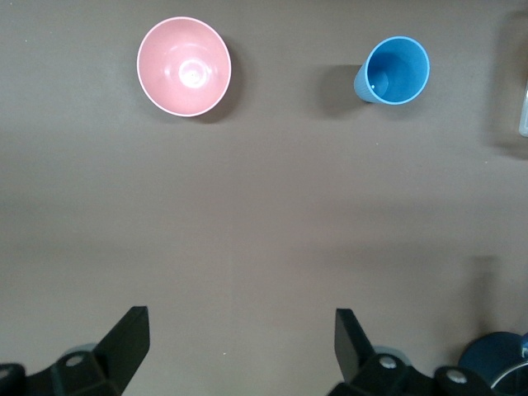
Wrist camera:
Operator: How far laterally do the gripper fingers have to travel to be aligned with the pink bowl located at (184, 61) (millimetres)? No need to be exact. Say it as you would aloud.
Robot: Left one hundred thirteen millimetres
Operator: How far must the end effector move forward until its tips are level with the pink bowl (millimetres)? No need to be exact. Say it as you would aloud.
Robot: Three hundred fifty-nine millimetres
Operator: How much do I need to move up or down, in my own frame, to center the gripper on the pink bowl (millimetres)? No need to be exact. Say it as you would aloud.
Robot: Up two hundred thirty-four millimetres
